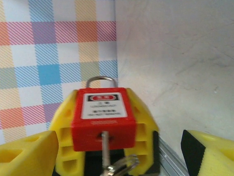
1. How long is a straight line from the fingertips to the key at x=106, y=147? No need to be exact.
around 0.01 meters
